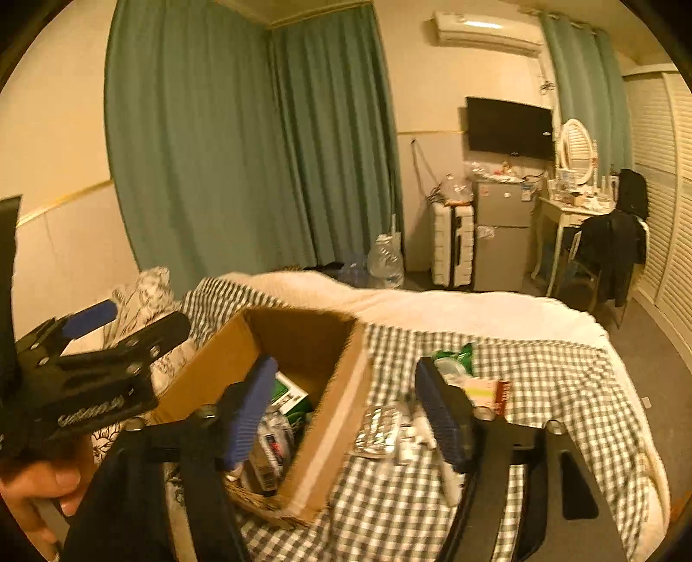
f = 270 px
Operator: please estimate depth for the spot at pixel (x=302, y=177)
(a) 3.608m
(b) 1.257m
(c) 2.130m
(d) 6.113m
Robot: c
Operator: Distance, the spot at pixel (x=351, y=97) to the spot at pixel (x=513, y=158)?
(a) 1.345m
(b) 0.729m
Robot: a
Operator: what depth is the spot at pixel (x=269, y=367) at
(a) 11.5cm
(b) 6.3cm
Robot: a
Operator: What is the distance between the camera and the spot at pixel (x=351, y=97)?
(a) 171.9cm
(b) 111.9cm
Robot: a
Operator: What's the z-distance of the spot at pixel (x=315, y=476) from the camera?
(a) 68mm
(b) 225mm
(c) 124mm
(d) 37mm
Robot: b
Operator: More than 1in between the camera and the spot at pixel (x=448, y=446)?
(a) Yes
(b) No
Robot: a
